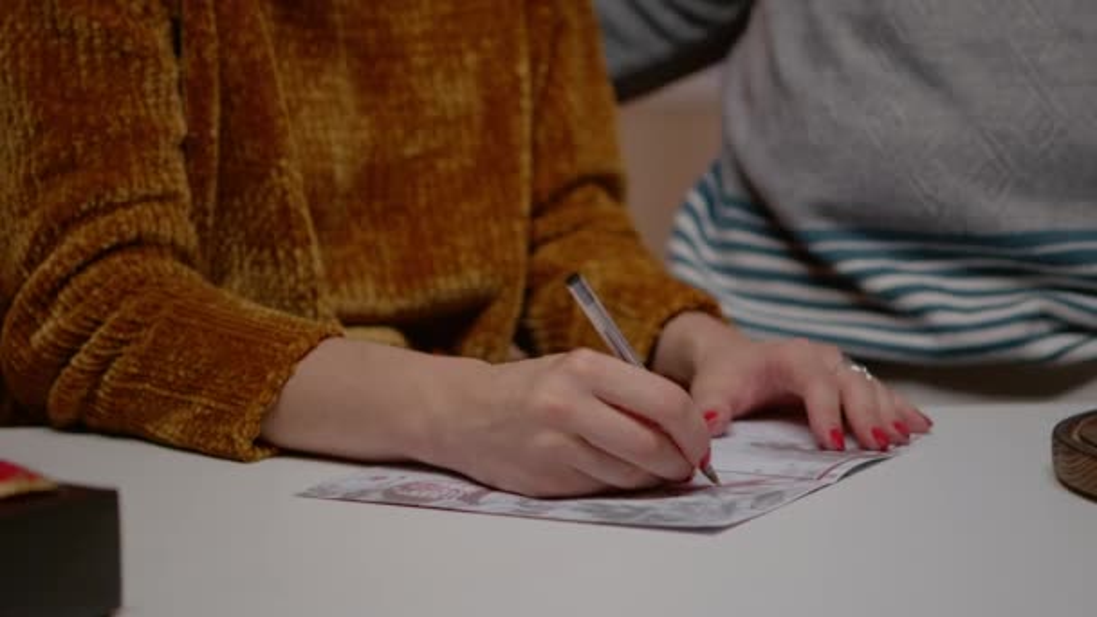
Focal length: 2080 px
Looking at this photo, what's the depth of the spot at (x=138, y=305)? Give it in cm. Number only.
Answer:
111.9
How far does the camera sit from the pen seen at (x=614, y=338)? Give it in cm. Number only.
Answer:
103.4
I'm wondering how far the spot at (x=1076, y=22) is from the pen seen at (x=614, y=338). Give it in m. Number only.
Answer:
0.454
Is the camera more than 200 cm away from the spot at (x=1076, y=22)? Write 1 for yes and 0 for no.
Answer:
0
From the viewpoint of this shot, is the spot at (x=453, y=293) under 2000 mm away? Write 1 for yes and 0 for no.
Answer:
1
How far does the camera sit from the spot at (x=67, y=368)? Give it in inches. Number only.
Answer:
44.7
